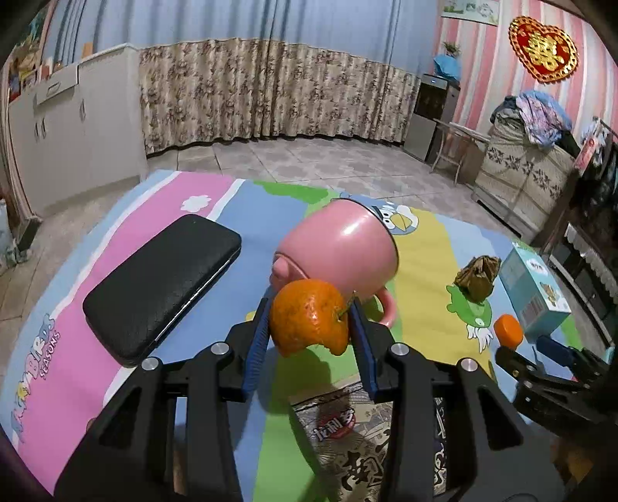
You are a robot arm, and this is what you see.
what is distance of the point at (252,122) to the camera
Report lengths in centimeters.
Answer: 186.9 cm
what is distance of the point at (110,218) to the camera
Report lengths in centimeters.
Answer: 21.1 cm
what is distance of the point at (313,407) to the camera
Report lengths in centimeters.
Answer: 10.9 cm
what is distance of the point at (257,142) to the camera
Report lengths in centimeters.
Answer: 198.2 cm
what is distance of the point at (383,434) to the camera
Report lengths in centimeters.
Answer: 10.0 cm
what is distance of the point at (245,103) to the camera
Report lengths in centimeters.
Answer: 170.9 cm
